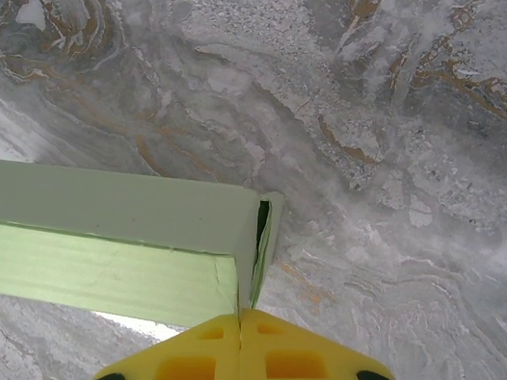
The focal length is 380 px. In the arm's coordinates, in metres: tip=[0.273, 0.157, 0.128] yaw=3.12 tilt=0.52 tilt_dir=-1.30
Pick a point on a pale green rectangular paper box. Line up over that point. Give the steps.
Pale green rectangular paper box: pixel (174, 251)
Where the gripper would land: (273, 264)
Offset right in the image: about -0.011 m
Offset up in the image: about 0.022 m
Image right, in the arm's axes = (cos(yaw), sin(yaw)) = (cos(3.12), sin(3.12)) = (-1.000, 0.022)
Image up, in the arm's axes = (-sin(yaw), cos(yaw)) = (-0.022, -1.000)
Move = offset right * image right + offset up * image up = -0.011 * (-1.000, 0.022) + 0.022 * (-0.022, -1.000) = (0.011, -0.022) m
New position = tip + move = (0.273, 0.157) + (0.011, -0.022) = (0.284, 0.135) m
Length of the move = sqrt(0.011^2 + (-0.022)^2) = 0.025 m
Lined up already (within 0.02 m)? 0.025 >= 0.02, so no
